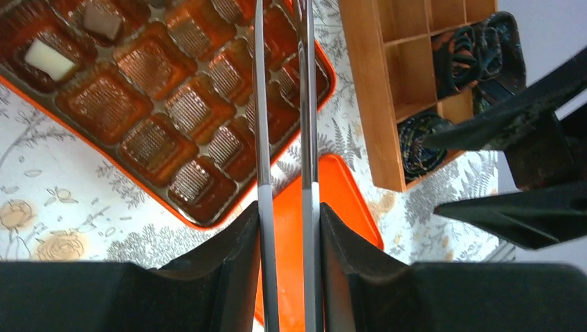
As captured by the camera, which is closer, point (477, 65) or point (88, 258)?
point (88, 258)

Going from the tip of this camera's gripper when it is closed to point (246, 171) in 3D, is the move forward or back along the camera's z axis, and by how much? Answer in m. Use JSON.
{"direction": "forward", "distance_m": 0.099}

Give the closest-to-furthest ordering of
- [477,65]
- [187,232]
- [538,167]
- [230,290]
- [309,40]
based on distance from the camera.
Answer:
[230,290], [309,40], [538,167], [187,232], [477,65]

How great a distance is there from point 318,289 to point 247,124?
174 millimetres

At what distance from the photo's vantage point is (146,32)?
0.695ft

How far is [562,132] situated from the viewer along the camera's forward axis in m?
0.215

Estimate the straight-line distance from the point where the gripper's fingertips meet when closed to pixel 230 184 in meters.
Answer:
0.106

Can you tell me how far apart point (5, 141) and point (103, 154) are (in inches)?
3.16

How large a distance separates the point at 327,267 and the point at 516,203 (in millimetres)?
161

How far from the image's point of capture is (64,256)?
0.224m

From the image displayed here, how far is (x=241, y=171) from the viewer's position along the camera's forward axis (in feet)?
0.815

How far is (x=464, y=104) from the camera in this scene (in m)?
0.423

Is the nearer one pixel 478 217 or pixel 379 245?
pixel 478 217

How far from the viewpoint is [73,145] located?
21.9cm

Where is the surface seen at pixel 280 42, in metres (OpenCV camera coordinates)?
(-0.013, -0.116, 0.271)

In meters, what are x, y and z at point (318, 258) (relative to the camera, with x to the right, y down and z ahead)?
(0.009, 0.036, 0.120)

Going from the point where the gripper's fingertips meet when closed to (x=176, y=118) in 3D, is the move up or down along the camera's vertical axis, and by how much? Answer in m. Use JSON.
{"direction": "up", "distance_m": 0.061}

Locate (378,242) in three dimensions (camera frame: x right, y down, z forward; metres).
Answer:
(0.119, 0.103, 0.420)

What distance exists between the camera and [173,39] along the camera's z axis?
0.700 feet

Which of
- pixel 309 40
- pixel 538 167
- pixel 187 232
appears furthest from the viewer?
pixel 187 232

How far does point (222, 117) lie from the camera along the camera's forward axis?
25.6cm

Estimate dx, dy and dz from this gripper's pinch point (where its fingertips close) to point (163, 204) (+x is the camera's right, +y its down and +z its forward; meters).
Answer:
(-0.089, 0.006, 0.057)

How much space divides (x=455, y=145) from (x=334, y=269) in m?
0.213

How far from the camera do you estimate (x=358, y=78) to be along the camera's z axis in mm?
355

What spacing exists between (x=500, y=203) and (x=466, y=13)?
1.173 feet

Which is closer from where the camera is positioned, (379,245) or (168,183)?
(168,183)

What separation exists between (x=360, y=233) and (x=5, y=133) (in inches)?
14.28
